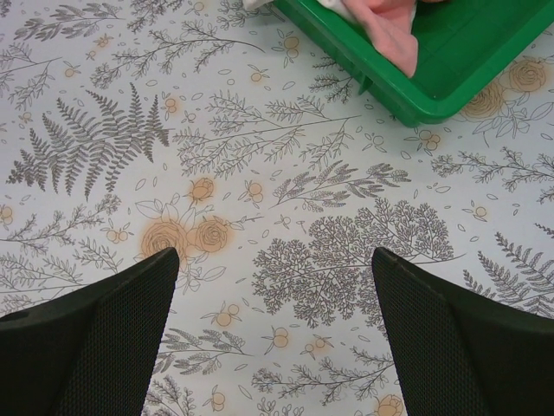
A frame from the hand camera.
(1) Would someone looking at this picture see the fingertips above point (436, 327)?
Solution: yes
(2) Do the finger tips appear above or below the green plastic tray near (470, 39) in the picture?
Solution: below
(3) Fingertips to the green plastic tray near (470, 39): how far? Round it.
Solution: 0.26 m
